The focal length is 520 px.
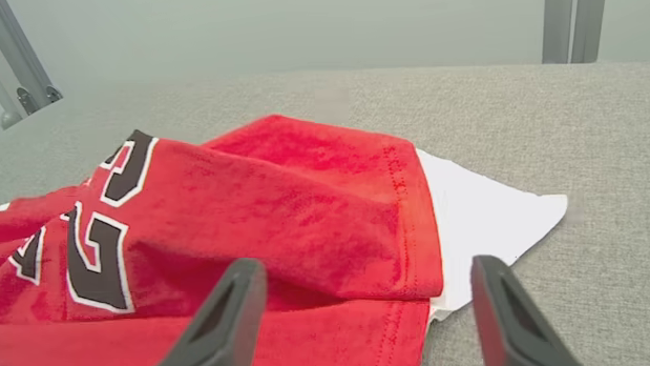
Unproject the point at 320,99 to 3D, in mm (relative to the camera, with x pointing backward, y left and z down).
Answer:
(-470, 3, -73)

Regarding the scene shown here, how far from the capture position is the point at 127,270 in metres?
0.232

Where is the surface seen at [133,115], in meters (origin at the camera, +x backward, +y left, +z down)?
(-0.529, 0.189, -0.066)

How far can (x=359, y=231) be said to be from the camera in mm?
234

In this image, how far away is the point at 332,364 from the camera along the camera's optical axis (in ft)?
0.704

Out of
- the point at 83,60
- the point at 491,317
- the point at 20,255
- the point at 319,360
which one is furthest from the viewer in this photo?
the point at 83,60

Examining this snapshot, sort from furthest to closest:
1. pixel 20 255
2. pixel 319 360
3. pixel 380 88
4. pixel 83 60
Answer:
1. pixel 83 60
2. pixel 380 88
3. pixel 20 255
4. pixel 319 360

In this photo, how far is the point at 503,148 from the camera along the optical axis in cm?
34.3

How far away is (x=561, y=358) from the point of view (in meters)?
0.079

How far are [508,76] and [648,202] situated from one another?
20.7cm

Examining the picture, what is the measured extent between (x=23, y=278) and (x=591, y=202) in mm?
310

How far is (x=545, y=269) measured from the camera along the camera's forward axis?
25.1 centimetres

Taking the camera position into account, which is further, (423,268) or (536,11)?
(536,11)

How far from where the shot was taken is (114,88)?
62.6cm

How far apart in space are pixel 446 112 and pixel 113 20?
30.86 inches

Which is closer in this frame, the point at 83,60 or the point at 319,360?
the point at 319,360

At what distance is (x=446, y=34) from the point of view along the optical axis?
0.775 m

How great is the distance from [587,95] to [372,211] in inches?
9.59

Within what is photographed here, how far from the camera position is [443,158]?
1.144 ft

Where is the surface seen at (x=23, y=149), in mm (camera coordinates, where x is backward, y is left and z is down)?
(-528, 299, -32)

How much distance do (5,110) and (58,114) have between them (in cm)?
53.1

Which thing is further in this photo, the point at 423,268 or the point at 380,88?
the point at 380,88

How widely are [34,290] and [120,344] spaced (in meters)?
0.071
